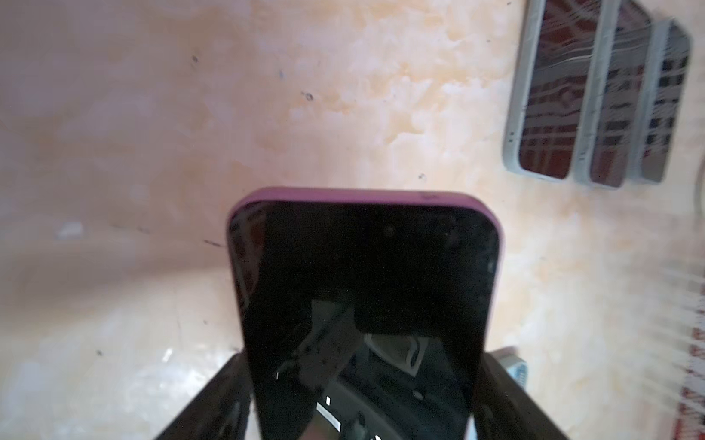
is the spot at pixel (72, 237) closer than 5 centimeters to the camera -> no
Which has the lower depth value, the spot at pixel (572, 40) or the spot at pixel (113, 120)? -> the spot at pixel (113, 120)
Would you say the spot at pixel (380, 186) is behind the spot at pixel (265, 89), depth-wise, from the camera's view? -> yes
